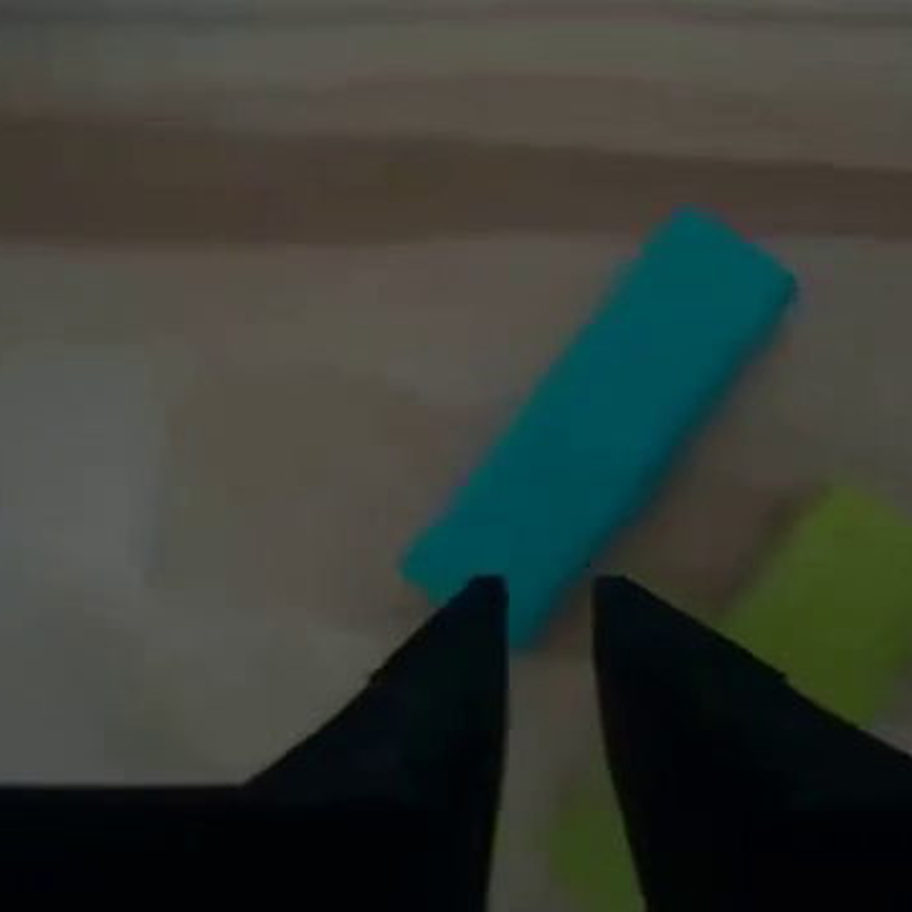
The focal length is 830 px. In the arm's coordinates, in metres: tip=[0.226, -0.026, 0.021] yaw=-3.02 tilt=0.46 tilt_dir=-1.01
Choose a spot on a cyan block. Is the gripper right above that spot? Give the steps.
Cyan block: pixel (596, 434)
Where the gripper would land: (571, 585)
Offset right in the picture: about 0.004 m
Offset up in the picture: about 0.025 m
Picture right, in the arm's axes = (cos(yaw), sin(yaw)) = (cos(-3.02), sin(-3.02)) = (-0.993, -0.121)
Picture up, in the arm's axes = (-sin(yaw), cos(yaw)) = (0.121, -0.993)
Move = offset right * picture right + offset up * picture up = 0.004 * (-0.993, -0.121) + 0.025 * (0.121, -0.993) = (-0.001, -0.025) m
Target = tip + move = (0.226, -0.026) + (-0.001, -0.025) = (0.225, -0.051) m
Length of the move = sqrt((-0.001)^2 + (-0.025)^2) = 0.025 m
Lined up (within 0.02 m)? 0.025 >= 0.02, so no
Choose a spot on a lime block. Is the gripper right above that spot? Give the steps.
Lime block: pixel (837, 596)
Where the gripper would land: (571, 585)
Offset right in the picture: about 0.040 m
Offset up in the picture: about -0.001 m
Picture right, in the arm's axes = (cos(yaw), sin(yaw)) = (cos(-3.02), sin(-3.02)) = (-0.993, -0.121)
Picture up, in the arm's axes = (-sin(yaw), cos(yaw)) = (0.121, -0.993)
Move = offset right * picture right + offset up * picture up = 0.040 * (-0.993, -0.121) + (-0.001) * (0.121, -0.993) = (-0.040, -0.004) m
Target = tip + move = (0.226, -0.026) + (-0.040, -0.004) = (0.186, -0.030) m
Length of the move = sqrt((-0.040)^2 + (-0.004)^2) = 0.040 m
Lined up (within 0.02 m)? 0.040 >= 0.02, so no
